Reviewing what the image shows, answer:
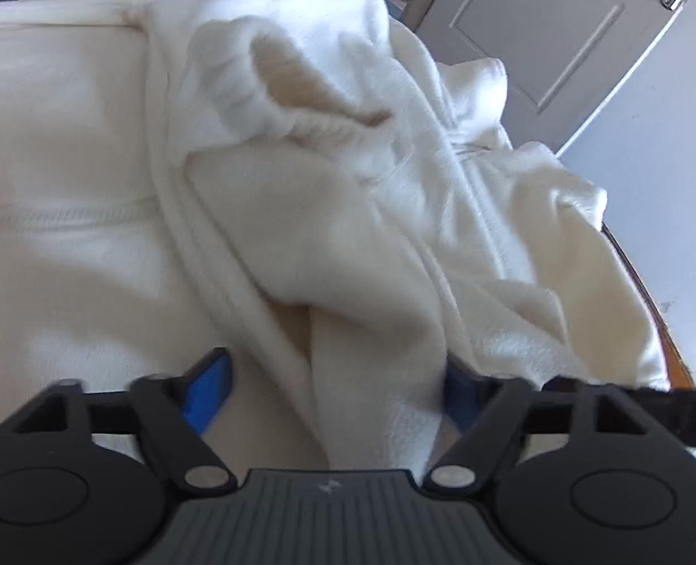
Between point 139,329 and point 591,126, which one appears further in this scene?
point 591,126

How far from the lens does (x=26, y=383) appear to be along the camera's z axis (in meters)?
0.11

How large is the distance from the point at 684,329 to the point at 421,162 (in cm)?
134.6

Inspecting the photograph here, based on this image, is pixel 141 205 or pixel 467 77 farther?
pixel 467 77

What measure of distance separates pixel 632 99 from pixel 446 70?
1111 millimetres

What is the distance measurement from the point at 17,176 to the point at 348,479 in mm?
191

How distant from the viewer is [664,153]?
985 millimetres

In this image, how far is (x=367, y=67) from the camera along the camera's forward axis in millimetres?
301

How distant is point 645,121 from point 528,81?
0.42m

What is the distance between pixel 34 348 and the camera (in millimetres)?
121

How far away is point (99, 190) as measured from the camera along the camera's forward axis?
0.16m

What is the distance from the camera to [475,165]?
29.2cm

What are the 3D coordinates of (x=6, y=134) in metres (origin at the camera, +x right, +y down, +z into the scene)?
(-0.174, -0.074, 0.151)

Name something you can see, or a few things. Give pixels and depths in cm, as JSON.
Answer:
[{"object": "cream garment", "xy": [40, 147], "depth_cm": 15.8}]

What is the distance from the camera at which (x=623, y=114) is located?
41.01 inches

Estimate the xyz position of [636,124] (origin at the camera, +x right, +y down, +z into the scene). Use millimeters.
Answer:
(915, -478, 1021)

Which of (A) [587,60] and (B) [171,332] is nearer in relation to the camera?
(B) [171,332]

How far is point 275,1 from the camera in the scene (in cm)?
28.3
